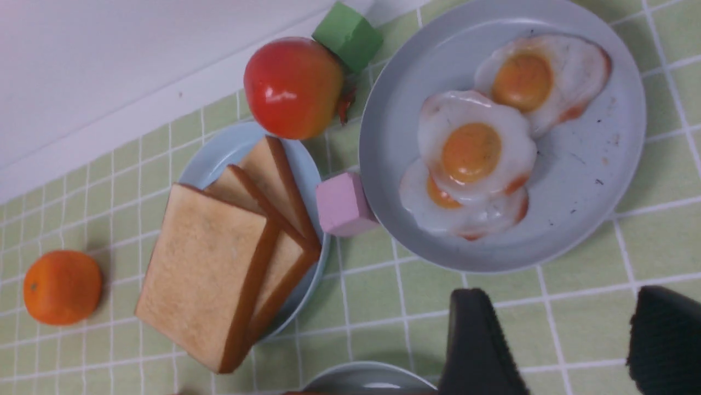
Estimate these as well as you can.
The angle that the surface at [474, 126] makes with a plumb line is 79°.
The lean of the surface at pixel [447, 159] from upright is 77°.
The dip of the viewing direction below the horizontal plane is 55°.
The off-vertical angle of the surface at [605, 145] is 89°.
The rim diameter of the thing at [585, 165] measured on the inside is 18 cm.
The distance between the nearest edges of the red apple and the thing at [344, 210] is 4 cm.
